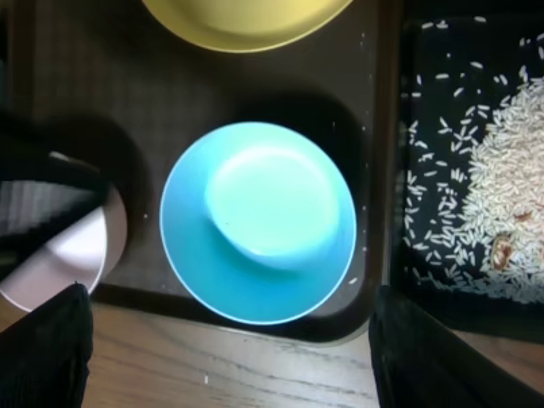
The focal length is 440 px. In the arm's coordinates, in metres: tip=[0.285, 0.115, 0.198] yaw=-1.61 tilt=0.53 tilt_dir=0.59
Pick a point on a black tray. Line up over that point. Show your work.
Black tray: at (524, 4)
Spot straight below the gripper: (328, 215)
Offset right in the image ≈ 0.109 m
Offset up in the image ≈ 0.125 m
Image right, in the arm's axes = (cos(yaw), sin(yaw)) = (cos(-1.61), sin(-1.61)) = (-0.039, -0.999)
Image up, in the arm's axes = (-sin(yaw), cos(yaw)) = (0.999, -0.039)
Move = offset right * image right + offset up * image up = 0.109 * (-0.039, -0.999) + 0.125 * (0.999, -0.039) = (0.121, -0.114) m
New position = tip + move = (0.285, 0.115) + (0.121, -0.114) = (0.406, 0.001) m
Distance to move = sqrt(0.121^2 + (-0.114)^2) = 0.166 m
Lined up already (within 0.02 m)? 0.166 >= 0.02, so no
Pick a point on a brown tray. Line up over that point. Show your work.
Brown tray: at (126, 91)
Spot straight below the gripper: (328, 215)
Offset right in the image ≈ -0.154 m
Offset up in the image ≈ 0.088 m
Image right, in the arm's axes = (cos(yaw), sin(yaw)) = (cos(-1.61), sin(-1.61)) = (-0.039, -0.999)
Image up, in the arm's axes = (-sin(yaw), cos(yaw)) = (0.999, -0.039)
Move = offset right * image right + offset up * image up = -0.154 * (-0.039, -0.999) + 0.088 * (0.999, -0.039) = (0.094, 0.150) m
New position = tip + move = (0.285, 0.115) + (0.094, 0.150) = (0.379, 0.265) m
Distance to move = sqrt(0.094^2 + 0.150^2) = 0.177 m
Lined up already (within 0.02 m)? 0.177 >= 0.02, so no
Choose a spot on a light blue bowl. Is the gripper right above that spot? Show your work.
Light blue bowl: at (258, 211)
Spot straight below the gripper: (328, 215)
Offset right in the image ≈ -0.048 m
Offset up in the image ≈ 0.001 m
Image right, in the arm's axes = (cos(yaw), sin(yaw)) = (cos(-1.61), sin(-1.61)) = (-0.039, -0.999)
Image up, in the arm's axes = (-sin(yaw), cos(yaw)) = (0.999, -0.039)
Move = offset right * image right + offset up * image up = -0.048 * (-0.039, -0.999) + 0.001 * (0.999, -0.039) = (0.003, 0.048) m
New position = tip + move = (0.285, 0.115) + (0.003, 0.048) = (0.288, 0.163) m
Distance to move = sqrt(0.003^2 + 0.048^2) = 0.048 m
Lined up (within 0.02 m)? 0.048 >= 0.02, so no
